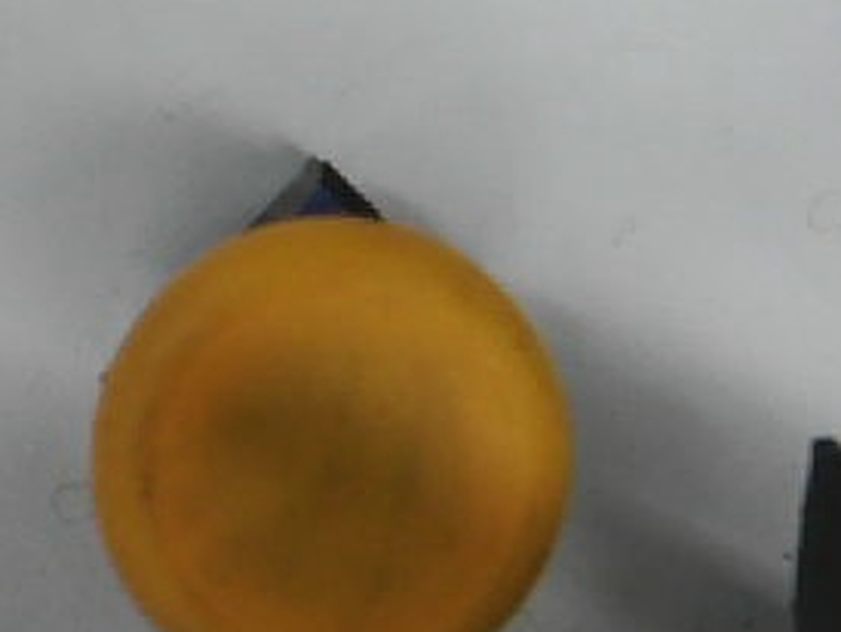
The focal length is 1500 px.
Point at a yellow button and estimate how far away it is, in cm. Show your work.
Location: (336, 437)
Endpoints: (162, 628), (499, 292)
Span in the image = sqrt((499 - 162)**2 + (628 - 292)**2) = 476 px
Actual span ~ 3.8 cm
Distance from the camera = focal length * actual span / span in the image = 1500 * 3.8 / 476 = 12.0 cm
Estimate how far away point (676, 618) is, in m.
0.200
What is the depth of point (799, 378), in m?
0.201
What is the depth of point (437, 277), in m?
0.120
